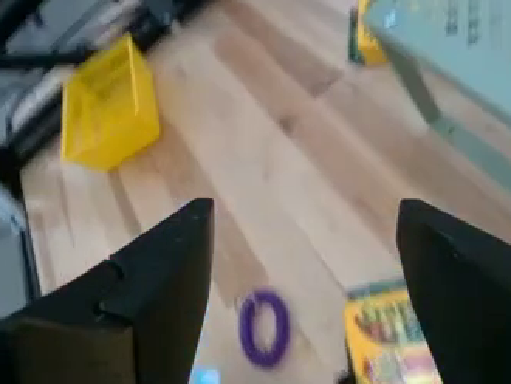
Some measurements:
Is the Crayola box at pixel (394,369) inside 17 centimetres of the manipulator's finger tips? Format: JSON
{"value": false}
